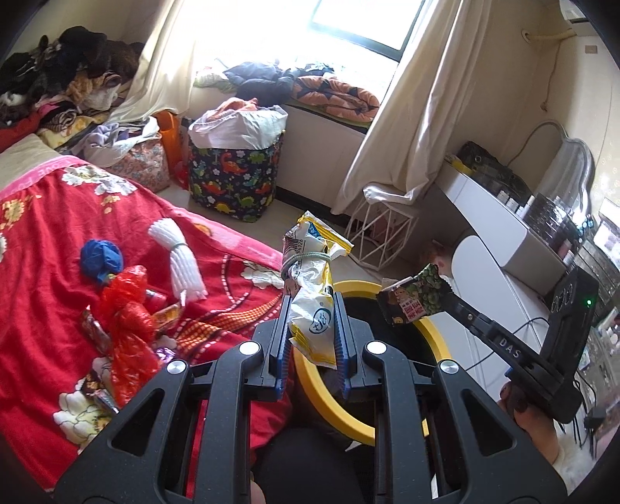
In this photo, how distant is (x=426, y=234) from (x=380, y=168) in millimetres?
544

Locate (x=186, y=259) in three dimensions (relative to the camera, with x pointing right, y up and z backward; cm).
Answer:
(-15.7, -1.6, -27.7)

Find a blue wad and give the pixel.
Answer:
[101, 262]

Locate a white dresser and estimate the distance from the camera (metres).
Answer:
[504, 229], 0.542 metres

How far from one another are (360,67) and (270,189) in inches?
54.39

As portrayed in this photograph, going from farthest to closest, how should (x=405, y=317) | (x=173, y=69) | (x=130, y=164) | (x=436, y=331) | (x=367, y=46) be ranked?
(x=367, y=46) > (x=173, y=69) > (x=130, y=164) > (x=436, y=331) > (x=405, y=317)

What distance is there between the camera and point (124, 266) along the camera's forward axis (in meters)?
0.265

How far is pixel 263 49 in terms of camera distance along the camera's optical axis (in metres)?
1.302

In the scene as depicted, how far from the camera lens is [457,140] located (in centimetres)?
113.8

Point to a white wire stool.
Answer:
[382, 231]

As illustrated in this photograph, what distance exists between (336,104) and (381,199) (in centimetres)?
64.3

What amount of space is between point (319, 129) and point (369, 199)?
1.762ft

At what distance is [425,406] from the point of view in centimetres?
6.1

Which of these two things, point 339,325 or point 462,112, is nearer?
point 339,325

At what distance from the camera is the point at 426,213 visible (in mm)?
1357

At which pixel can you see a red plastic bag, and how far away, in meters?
(128,322), 0.171 meters

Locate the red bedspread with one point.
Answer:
[47,240]

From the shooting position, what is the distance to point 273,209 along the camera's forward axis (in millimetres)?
1518

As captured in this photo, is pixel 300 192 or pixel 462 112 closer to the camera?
pixel 462 112

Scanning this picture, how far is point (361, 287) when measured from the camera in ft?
1.280

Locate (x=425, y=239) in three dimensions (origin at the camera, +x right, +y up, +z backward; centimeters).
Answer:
(76.1, 4.7, -144.3)

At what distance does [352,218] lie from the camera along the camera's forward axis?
4.543 ft

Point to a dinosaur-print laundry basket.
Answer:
(233, 178)
